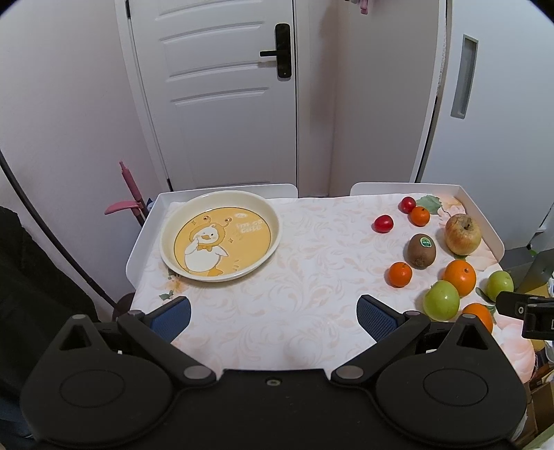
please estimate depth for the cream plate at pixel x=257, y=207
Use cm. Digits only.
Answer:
45.8
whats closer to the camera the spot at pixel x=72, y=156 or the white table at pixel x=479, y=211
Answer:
white table at pixel x=479, y=211
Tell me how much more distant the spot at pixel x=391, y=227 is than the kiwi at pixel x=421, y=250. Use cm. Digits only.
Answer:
6.9
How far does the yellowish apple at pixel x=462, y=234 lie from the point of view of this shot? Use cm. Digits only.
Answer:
34.8
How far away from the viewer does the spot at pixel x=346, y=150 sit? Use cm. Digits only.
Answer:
109.3
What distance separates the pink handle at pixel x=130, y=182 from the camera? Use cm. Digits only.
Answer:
55.2
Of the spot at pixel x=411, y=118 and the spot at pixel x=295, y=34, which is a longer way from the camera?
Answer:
spot at pixel x=295, y=34
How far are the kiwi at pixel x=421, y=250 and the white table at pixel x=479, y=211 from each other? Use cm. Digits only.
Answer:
21.4
